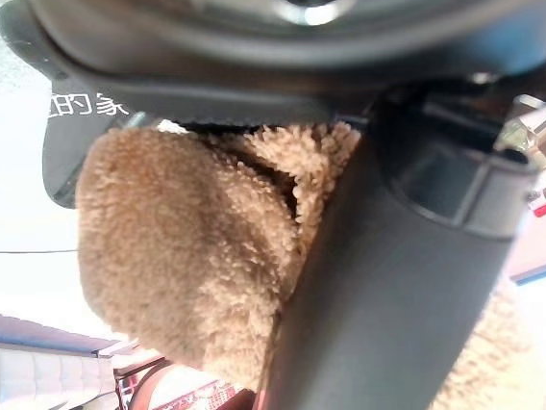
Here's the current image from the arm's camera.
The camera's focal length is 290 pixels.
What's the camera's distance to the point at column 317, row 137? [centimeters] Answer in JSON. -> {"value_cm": 6.5}
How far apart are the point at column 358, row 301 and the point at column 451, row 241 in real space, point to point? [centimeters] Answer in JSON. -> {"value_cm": 1.8}
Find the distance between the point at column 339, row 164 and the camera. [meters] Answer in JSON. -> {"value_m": 0.062}
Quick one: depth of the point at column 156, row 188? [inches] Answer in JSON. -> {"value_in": 2.9}
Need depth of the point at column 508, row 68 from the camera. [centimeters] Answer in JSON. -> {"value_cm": 4.6}
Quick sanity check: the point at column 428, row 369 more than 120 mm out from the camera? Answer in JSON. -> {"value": false}
